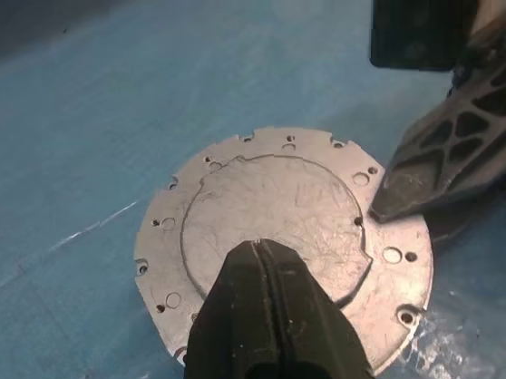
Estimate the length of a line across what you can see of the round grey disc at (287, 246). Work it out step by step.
True size ≈ 9.2 cm
Endpoints: (137, 238), (431, 255)
Apparent size = √((431 − 137)² + (255 − 238)²) = 294 px
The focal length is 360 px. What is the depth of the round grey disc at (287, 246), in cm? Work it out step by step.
Distance from the camera = focal length × true size ÷ apparent size = 360 × 9.2 ÷ 294 = 11.3 cm
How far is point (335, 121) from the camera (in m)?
0.21
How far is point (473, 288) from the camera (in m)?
0.14
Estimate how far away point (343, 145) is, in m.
0.12
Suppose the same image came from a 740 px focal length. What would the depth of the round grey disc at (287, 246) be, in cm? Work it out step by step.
Distance from the camera = focal length × true size ÷ apparent size = 740 × 9.2 ÷ 294 = 23.2 cm
